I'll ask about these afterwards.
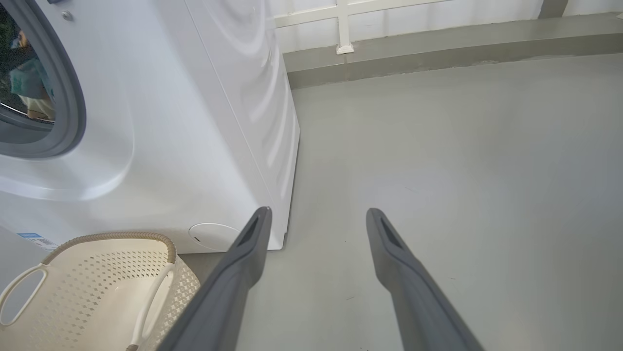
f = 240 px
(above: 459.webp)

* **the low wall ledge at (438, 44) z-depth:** 34.5 inches
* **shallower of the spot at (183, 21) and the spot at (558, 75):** The spot at (183, 21)
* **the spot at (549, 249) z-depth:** 14.6 inches
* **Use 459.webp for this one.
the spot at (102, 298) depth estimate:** 18.3 inches
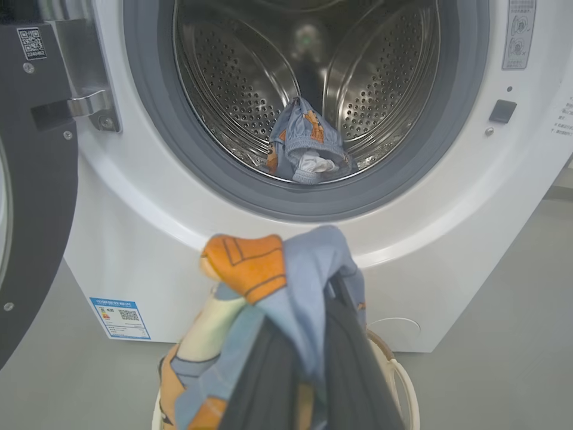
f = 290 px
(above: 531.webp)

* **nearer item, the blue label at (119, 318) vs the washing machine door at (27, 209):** The washing machine door
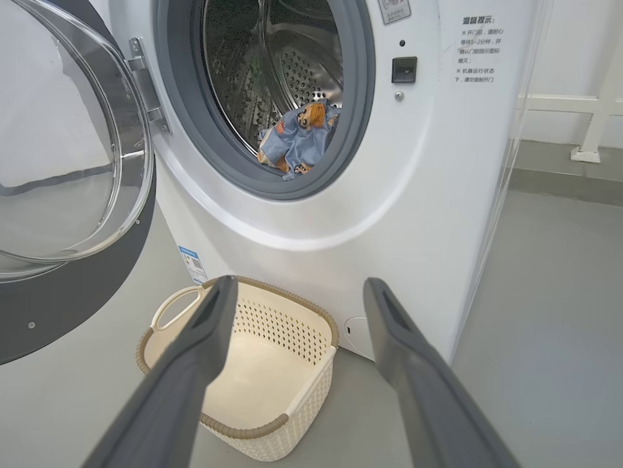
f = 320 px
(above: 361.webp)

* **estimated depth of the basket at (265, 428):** 13.3 inches
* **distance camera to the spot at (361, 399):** 19.5 inches
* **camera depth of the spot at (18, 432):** 18.8 inches
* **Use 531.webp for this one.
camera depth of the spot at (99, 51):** 10.1 inches
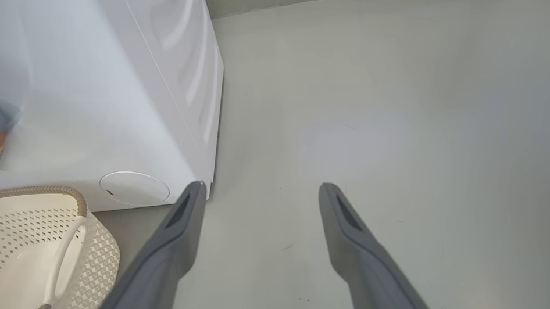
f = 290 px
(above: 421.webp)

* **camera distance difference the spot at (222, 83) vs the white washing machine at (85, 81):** 16.6 inches
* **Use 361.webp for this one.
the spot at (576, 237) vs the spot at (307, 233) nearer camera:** The spot at (307, 233)
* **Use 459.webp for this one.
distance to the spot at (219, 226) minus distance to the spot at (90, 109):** 5.0 inches
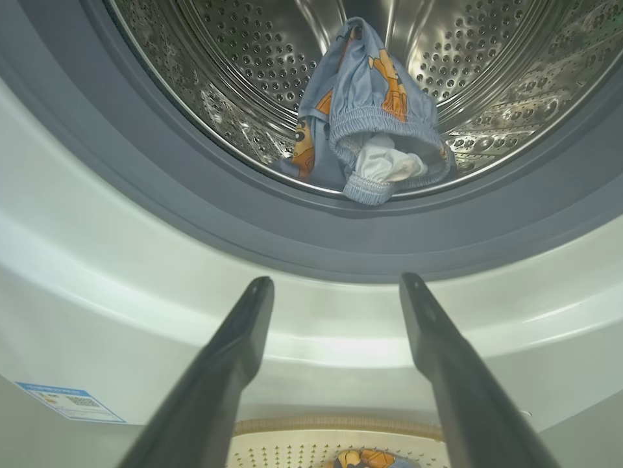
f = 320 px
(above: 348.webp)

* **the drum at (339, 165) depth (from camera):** 8.1 inches
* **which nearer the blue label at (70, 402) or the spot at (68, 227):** The spot at (68, 227)
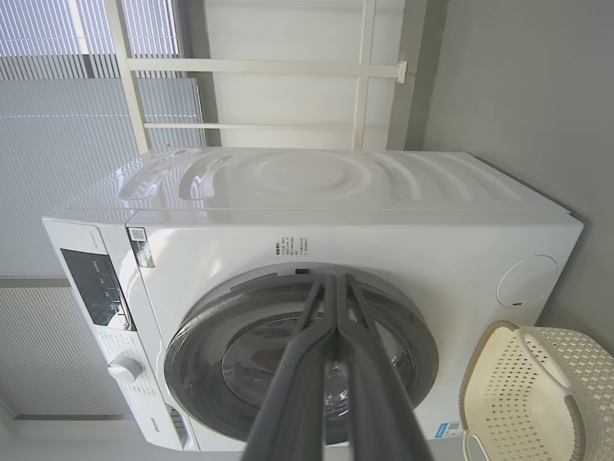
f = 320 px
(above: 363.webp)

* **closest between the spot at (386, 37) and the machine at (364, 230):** The machine at (364, 230)
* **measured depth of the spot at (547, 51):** 20.2 inches
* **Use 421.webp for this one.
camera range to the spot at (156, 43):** 12.8 inches
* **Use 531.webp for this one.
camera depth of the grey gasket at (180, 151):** 12.4 inches
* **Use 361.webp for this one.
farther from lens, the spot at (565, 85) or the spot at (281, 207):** The spot at (565, 85)
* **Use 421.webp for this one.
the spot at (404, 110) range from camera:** 22.1 inches
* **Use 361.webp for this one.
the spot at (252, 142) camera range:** 21.6 inches
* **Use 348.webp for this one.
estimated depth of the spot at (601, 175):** 5.7 inches
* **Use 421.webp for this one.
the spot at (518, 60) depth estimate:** 23.9 inches
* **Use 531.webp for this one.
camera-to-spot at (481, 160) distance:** 11.7 inches
